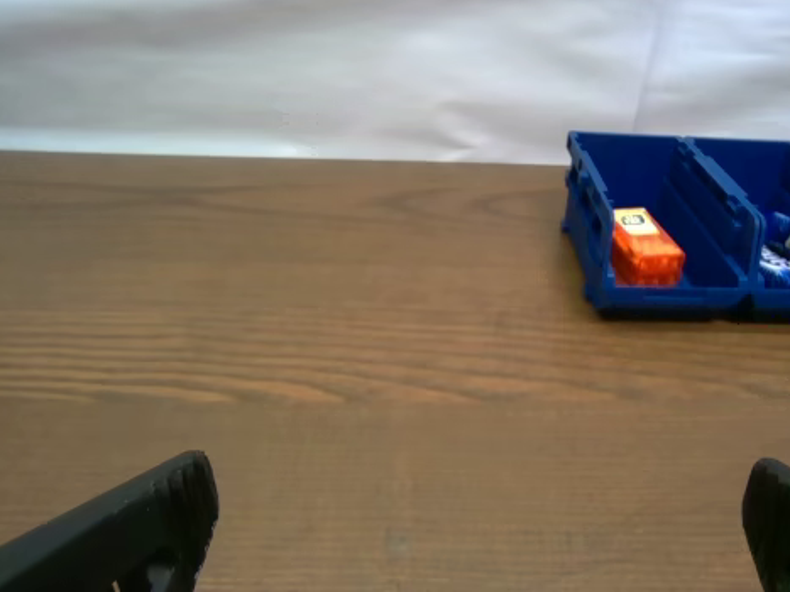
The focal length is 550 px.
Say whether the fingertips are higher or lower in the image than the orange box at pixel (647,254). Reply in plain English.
In the image, the fingertips appear lower than the orange box at pixel (647,254).
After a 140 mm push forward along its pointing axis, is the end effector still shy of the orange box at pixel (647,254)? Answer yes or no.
yes
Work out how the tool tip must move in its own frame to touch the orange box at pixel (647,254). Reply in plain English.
The gripper should go 103 mm right, 72 mm down and 281 mm forward.
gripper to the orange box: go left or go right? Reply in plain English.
I'm going with right.
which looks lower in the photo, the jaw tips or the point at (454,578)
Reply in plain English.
The point at (454,578) is lower in the photo.
